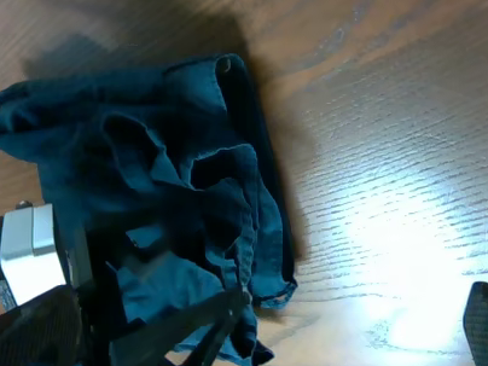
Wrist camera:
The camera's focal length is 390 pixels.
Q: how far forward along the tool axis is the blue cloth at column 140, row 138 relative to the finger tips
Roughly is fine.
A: 0.19 m
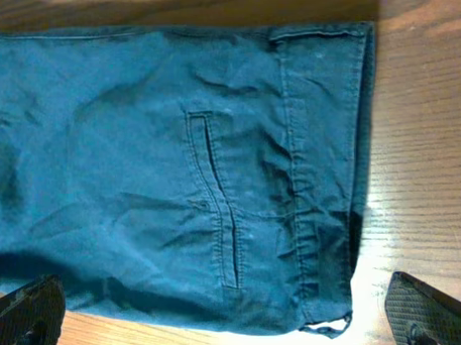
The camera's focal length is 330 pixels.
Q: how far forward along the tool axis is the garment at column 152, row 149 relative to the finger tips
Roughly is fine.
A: 0.16 m
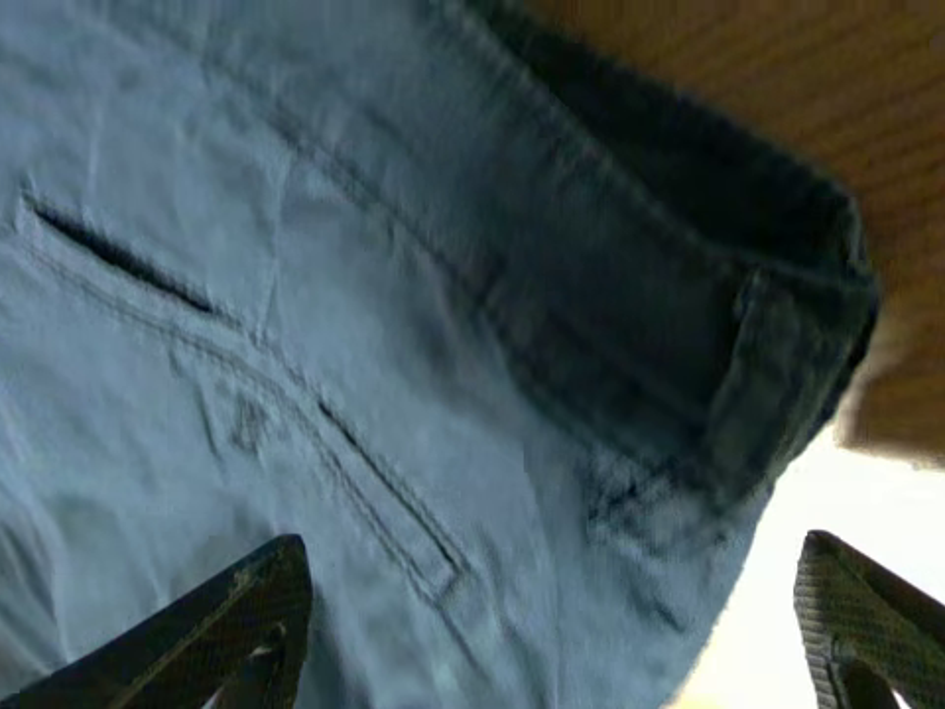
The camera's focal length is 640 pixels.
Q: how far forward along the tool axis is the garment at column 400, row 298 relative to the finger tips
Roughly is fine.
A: 0.04 m
